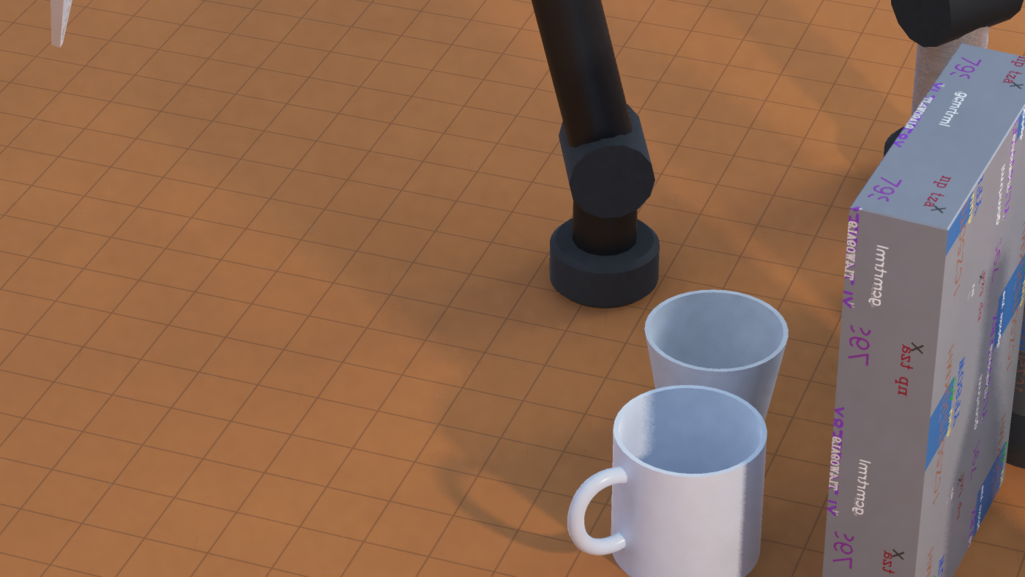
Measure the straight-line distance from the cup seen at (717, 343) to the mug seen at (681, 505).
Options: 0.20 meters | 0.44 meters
0.20 meters

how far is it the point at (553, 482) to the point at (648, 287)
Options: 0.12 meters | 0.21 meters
0.21 meters

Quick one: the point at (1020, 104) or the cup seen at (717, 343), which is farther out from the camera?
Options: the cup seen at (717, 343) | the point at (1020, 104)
the cup seen at (717, 343)

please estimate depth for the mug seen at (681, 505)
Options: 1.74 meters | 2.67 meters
1.74 meters

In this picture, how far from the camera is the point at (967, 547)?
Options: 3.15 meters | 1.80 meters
1.80 meters

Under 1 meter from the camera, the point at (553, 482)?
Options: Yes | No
No

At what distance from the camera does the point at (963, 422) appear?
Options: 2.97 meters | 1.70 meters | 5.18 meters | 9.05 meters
1.70 meters

